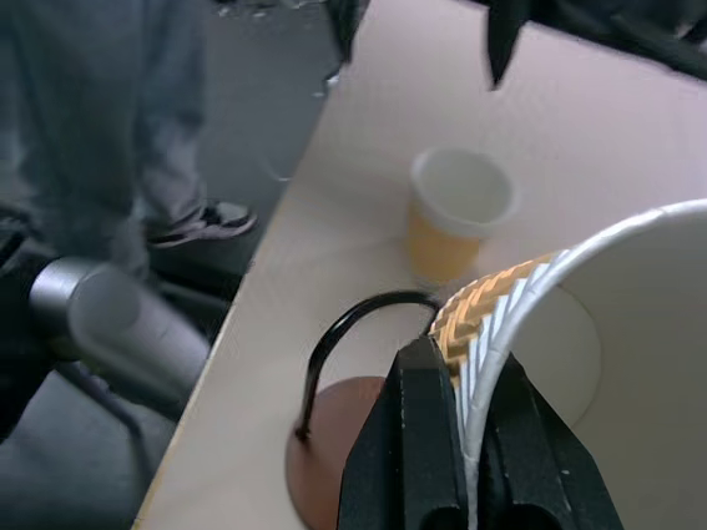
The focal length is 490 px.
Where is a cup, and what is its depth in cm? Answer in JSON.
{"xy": [444, 240], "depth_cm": 33.4}
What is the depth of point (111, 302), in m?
0.423
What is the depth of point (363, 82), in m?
0.502
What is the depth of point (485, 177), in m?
0.350
